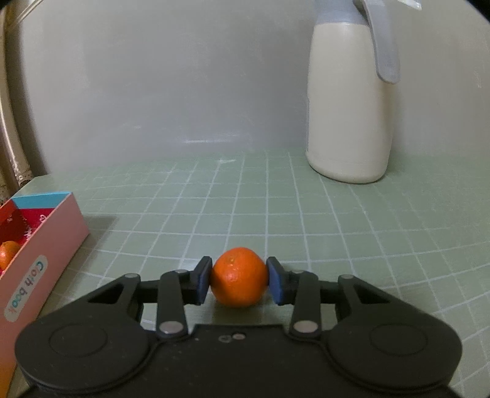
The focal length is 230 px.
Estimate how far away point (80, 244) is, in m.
0.213
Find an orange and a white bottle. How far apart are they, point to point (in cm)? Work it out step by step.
Orange: at (239, 281), depth ≈ 11.5 cm
White bottle: at (354, 62), depth ≈ 18.8 cm
Difference across the image ≈ 23.5 cm
Depth difference = 18.8 − 11.5 = 7.3 cm
Distance = √(difference across the image² + depth difference²) = √(23.5² + 7.3²) = 24.6 cm
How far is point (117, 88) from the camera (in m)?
0.364
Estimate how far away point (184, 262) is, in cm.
19.2
